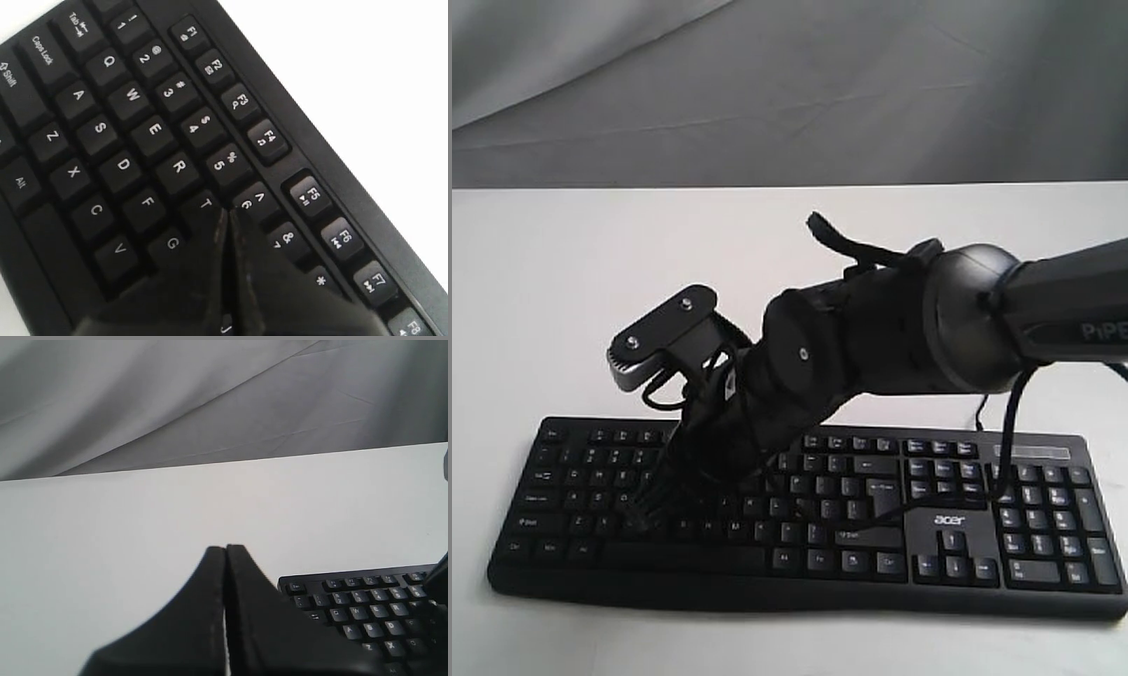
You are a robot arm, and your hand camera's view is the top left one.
> On which side, left or right, of the fingers is the keyboard at pixel column 126, row 126?
1: left
2: right
1
> how far forward must the claw go to be level with the keyboard at pixel column 126, row 126
1: 5.9 centimeters
2: 4.1 centimeters
3: 2.8 centimeters
2
> Along the tool's up/down axis, how far is the keyboard at pixel column 126, row 126 from the gripper's pointing line?
1: down 3.3 centimeters
2: up 3.3 centimeters
2
